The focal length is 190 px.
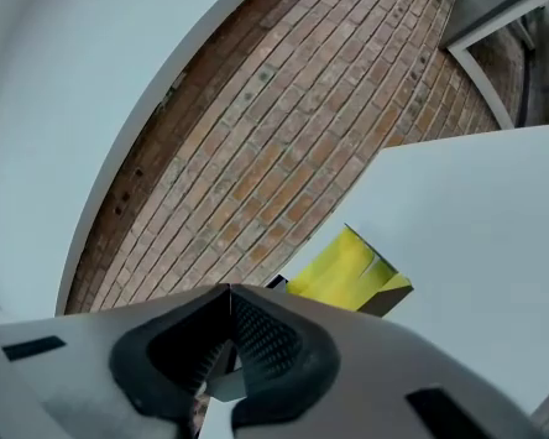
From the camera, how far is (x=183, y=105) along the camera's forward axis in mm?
498

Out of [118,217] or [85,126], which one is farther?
[118,217]

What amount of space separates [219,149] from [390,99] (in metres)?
0.606

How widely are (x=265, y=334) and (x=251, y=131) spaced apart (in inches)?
22.15

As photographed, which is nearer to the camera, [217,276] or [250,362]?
[250,362]

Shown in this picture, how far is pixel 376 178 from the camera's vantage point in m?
0.506

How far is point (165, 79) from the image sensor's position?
0.395 m

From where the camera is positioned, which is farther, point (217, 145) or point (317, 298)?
point (217, 145)

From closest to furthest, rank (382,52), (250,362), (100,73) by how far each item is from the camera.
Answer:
1. (250,362)
2. (100,73)
3. (382,52)

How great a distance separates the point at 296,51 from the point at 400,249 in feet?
2.061

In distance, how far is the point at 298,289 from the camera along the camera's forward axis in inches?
17.71

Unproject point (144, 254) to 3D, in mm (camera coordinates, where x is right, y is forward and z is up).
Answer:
(-506, 629, -155)

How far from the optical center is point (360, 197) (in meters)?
0.529

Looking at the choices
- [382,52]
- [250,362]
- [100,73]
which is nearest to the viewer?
[250,362]

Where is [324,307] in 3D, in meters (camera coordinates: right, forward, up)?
(0.025, 0.090, -0.043)

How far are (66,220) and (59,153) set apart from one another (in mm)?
263

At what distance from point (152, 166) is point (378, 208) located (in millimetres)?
696

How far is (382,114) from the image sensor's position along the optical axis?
542 millimetres

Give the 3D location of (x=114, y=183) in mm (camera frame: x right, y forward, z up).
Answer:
(-615, 548, 122)

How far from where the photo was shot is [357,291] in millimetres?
327

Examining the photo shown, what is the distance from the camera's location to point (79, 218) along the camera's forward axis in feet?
1.460

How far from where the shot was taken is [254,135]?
54.1cm

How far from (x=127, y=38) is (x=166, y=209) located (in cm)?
61.1
